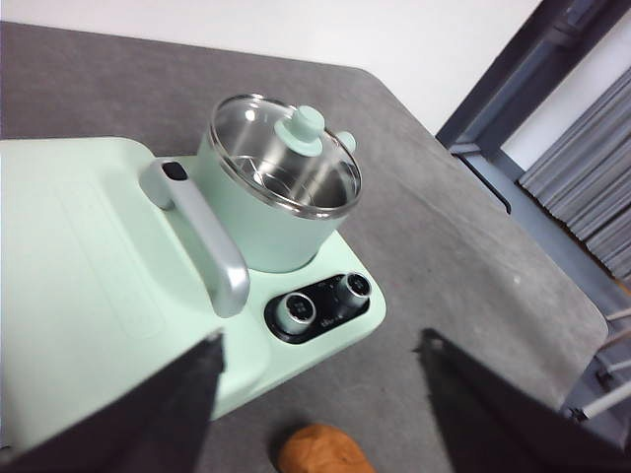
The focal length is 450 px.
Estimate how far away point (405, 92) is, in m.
1.313
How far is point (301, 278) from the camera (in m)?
0.452
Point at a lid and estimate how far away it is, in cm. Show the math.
Location: (274, 147)
Opposite edges: (211, 124), (360, 183)
Span in pixels = sqrt((360 - 211)^2 + (183 - 124)^2) = 160 px
Actual span ≈ 15.5 cm
Depth = focal length * actual span / span in pixels = 450 * 15.5 / 160 = 43.6 cm
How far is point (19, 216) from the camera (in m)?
0.312
